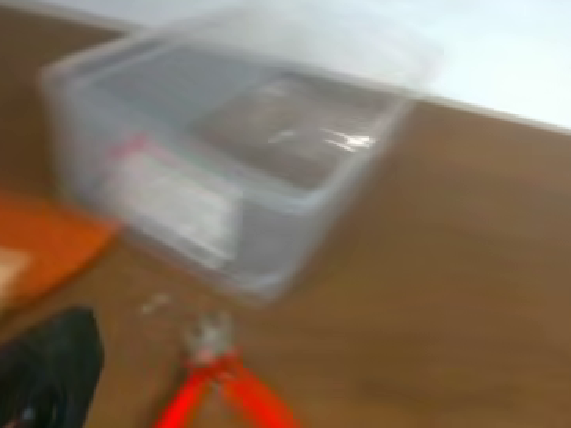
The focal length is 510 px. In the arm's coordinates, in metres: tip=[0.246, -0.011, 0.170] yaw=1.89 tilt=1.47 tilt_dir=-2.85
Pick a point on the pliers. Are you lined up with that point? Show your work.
Pliers: at (215, 370)
Spot straight below the gripper: below the image
Offset right in the image ≈ -0.020 m
Offset up in the image ≈ 0.105 m
Image right, in the arm's axes = (cos(yaw), sin(yaw)) = (cos(1.89), sin(1.89)) = (-0.314, 0.949)
Image up, in the arm's axes = (-sin(yaw), cos(yaw)) = (-0.949, -0.314)
Move = offset right × image right + offset up × image up = -0.020 × (-0.314, 0.949) + 0.105 × (-0.949, -0.314) = (-0.093, -0.052) m
Goal = tip + move = (0.246, -0.011) + (-0.093, -0.052) = (0.153, -0.063) m
Length of the move = √((-0.093)² + (-0.052)²) = 0.107 m
Lined up (within 0.02 m)? 0.107 ≥ 0.02, so no
